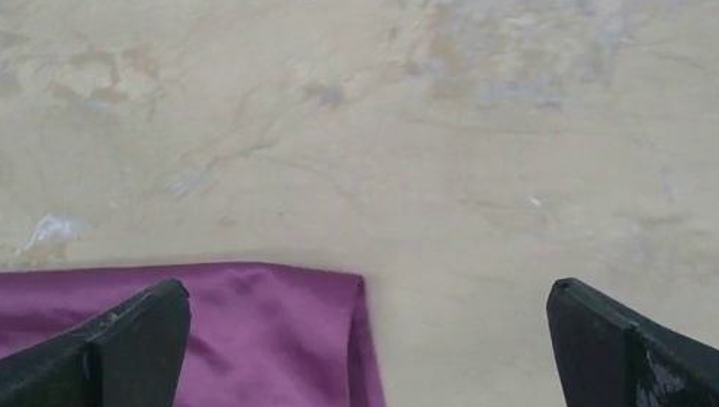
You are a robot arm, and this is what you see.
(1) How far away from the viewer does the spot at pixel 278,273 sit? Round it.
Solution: It's about 32 cm away.
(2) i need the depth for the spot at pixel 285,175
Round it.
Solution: 35 cm, roughly.
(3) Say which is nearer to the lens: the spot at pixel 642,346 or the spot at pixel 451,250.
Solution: The closer one is the spot at pixel 642,346.
